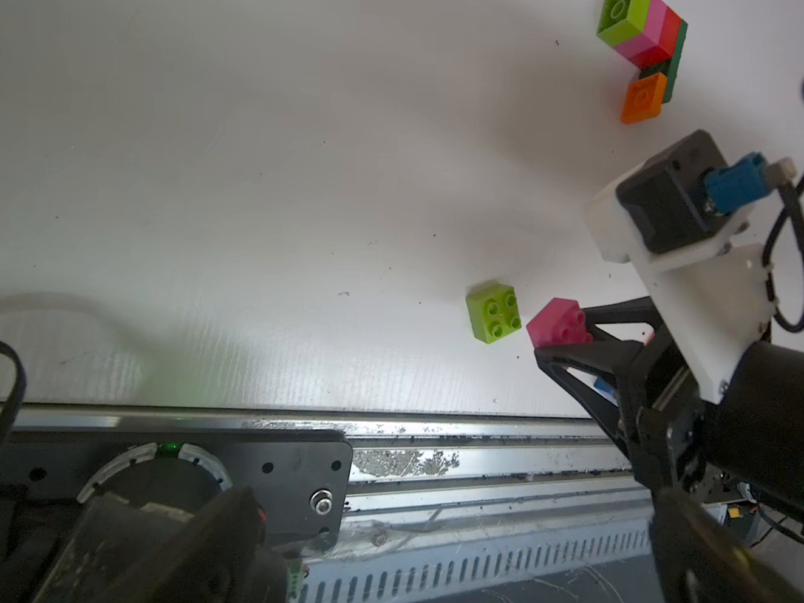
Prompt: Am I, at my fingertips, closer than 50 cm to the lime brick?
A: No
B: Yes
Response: B

